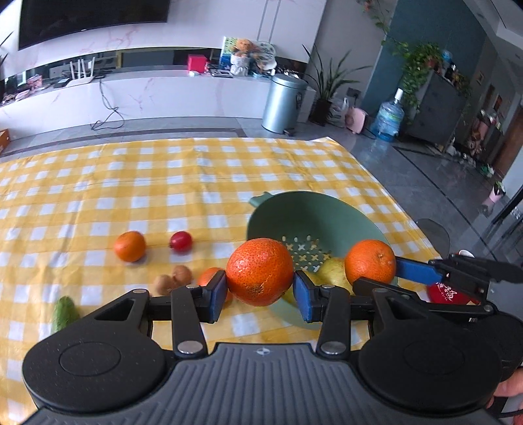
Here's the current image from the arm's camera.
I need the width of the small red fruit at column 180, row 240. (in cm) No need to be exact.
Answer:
3
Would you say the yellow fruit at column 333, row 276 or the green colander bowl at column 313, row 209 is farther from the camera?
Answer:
green colander bowl
